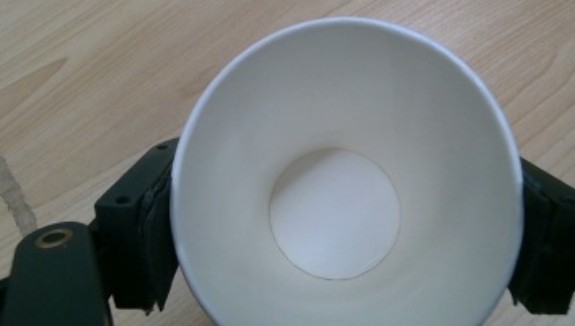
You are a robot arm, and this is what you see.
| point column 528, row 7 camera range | 16.8 centimetres |
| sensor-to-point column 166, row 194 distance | 7.6 centimetres |
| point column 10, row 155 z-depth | 16.1 centimetres |
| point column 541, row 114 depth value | 15.6 centimetres |
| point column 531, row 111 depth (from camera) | 15.7 centimetres |
